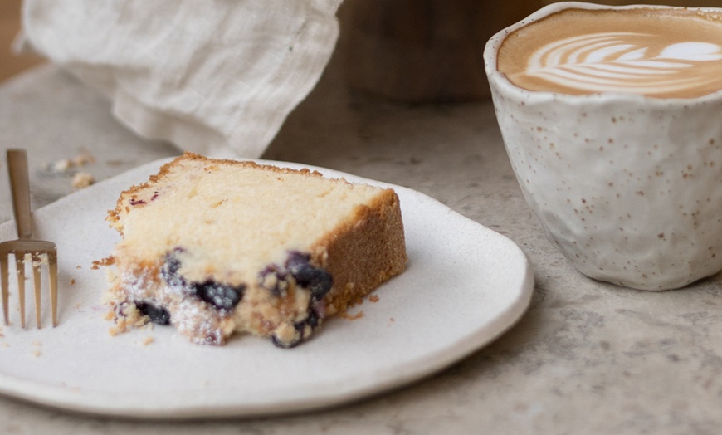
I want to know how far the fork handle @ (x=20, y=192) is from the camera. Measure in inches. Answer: ~20.2 in
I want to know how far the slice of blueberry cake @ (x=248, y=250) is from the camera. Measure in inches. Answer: ~17.1 in
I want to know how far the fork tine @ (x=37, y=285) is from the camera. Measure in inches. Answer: ~17.9 in
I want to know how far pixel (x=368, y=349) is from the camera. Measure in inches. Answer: ~16.8 in
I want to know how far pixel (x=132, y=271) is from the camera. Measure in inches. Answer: ~17.5 in
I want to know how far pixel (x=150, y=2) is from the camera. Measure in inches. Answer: ~23.5 in
